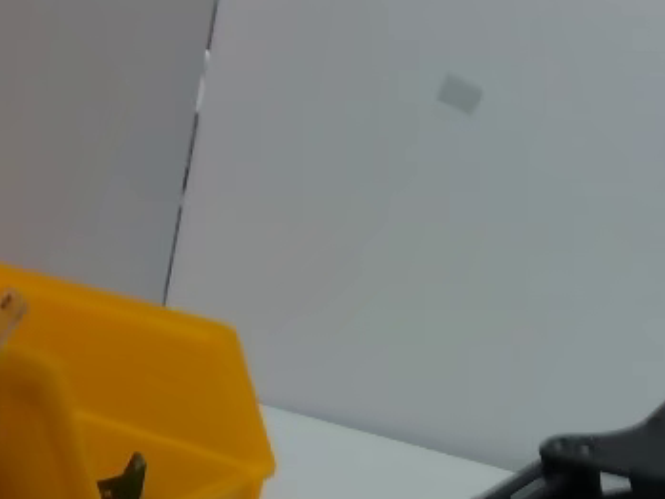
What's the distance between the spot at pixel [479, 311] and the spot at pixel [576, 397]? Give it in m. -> 0.096 m.
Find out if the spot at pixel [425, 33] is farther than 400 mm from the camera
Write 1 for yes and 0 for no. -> 1
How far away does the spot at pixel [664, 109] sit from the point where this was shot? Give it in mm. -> 819 mm.
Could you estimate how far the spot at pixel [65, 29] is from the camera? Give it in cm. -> 71.1 cm.
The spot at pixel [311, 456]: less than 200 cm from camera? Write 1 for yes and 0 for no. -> 1
